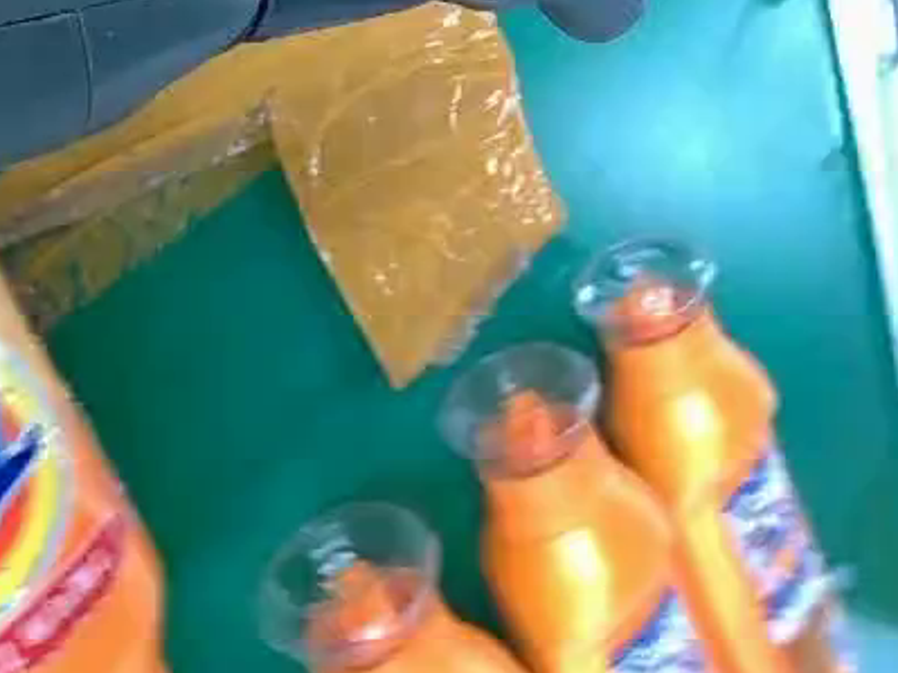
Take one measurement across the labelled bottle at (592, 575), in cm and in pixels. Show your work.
Actual size ~ 7.4 cm
Opposite edges: (501, 606), (673, 548)
Size in the image = sqrt((673 - 501)**2 + (606 - 548)**2) = 182 px
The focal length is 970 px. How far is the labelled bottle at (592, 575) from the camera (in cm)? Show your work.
Depth = focal length * actual size / size in the image = 970 * 7.4 / 182 = 39.4 cm
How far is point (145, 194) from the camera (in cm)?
28.4
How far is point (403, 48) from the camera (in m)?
0.34
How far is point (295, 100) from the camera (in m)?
0.32
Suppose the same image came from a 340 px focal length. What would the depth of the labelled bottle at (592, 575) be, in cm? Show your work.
Depth = focal length * actual size / size in the image = 340 * 7.4 / 182 = 13.8 cm
